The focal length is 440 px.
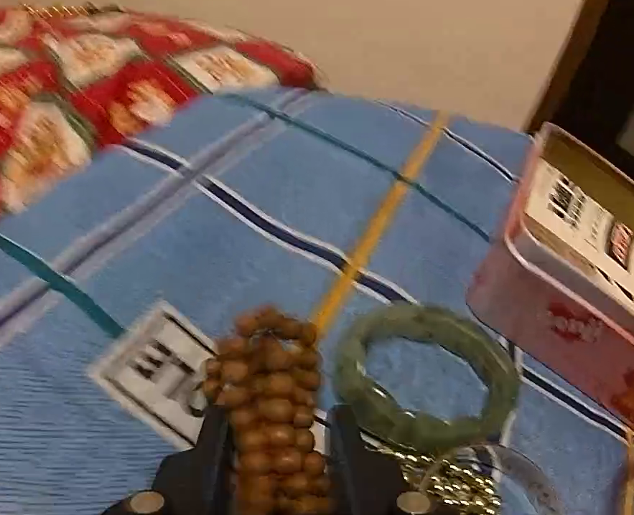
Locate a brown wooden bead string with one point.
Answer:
[275,386]

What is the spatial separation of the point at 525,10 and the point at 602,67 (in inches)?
25.33

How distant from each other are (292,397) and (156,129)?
15.1 centimetres

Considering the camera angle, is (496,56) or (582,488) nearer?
(582,488)

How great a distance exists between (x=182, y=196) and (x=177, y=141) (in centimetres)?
4.0

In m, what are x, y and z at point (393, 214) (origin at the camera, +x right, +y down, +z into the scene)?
(0.036, -0.020, 0.204)

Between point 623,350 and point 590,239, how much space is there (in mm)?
122

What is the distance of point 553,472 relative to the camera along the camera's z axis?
0.436 ft

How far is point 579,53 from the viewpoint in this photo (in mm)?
961

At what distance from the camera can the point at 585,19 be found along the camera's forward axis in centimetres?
89.2

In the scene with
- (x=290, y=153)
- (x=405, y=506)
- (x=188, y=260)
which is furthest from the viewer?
(x=290, y=153)

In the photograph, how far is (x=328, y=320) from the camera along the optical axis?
154mm

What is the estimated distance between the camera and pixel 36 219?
5.38 inches

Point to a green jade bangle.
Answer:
[426,371]

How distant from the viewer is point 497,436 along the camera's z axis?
139 millimetres

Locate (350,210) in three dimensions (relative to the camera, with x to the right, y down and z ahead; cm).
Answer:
(1.5, -2.1, 19.6)

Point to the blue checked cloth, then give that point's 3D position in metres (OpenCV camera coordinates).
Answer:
(20, 328), at (-0.084, 0.019, 0.104)

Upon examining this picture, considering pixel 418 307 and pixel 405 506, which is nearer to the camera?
pixel 405 506

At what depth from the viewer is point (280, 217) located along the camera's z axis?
0.593ft

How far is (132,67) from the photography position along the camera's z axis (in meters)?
0.278
